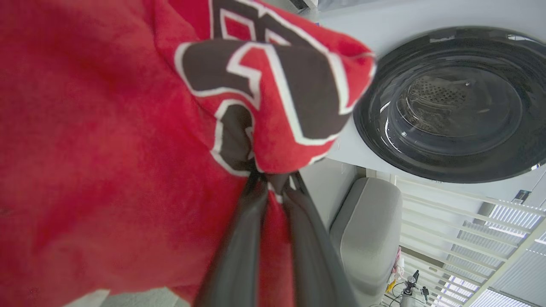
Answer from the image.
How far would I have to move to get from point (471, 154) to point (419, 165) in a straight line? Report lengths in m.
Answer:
0.126
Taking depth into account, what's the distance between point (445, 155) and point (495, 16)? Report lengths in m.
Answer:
0.353
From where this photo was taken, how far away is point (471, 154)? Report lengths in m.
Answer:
0.540
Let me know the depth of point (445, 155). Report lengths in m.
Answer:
0.575
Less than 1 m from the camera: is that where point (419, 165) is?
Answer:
yes
